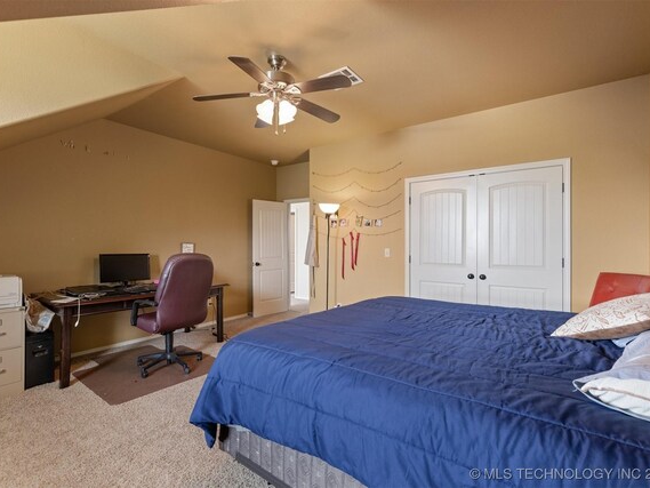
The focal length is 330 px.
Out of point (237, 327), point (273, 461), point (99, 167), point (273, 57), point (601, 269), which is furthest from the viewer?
point (237, 327)

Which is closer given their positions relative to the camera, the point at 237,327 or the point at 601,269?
the point at 601,269

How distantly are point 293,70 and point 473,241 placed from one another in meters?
2.54

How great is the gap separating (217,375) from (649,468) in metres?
1.59

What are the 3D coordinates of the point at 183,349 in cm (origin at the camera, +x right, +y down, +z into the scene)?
(-162, 120, 377)

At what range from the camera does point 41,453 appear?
1933 millimetres

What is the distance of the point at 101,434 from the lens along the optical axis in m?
2.12

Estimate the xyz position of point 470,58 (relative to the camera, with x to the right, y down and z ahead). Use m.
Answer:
(1.09, -1.39, 2.57)

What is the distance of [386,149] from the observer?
432 cm

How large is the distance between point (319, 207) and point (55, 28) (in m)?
3.27

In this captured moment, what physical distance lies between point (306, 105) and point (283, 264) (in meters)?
3.74

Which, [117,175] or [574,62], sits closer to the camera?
[574,62]

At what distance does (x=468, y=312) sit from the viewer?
240cm

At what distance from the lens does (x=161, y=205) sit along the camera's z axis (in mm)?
4333

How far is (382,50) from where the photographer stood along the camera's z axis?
2.44 metres

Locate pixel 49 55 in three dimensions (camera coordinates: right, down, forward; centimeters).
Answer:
(-184, -126, 217)

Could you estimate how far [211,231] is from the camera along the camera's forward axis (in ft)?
16.3

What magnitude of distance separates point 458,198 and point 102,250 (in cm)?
410

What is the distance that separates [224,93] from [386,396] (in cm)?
293

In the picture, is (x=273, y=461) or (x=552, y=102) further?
(x=552, y=102)

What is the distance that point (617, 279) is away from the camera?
2.72m

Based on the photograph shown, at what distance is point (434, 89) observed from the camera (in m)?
3.08

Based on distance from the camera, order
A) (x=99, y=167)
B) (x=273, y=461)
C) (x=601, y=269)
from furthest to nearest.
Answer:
(x=99, y=167)
(x=601, y=269)
(x=273, y=461)
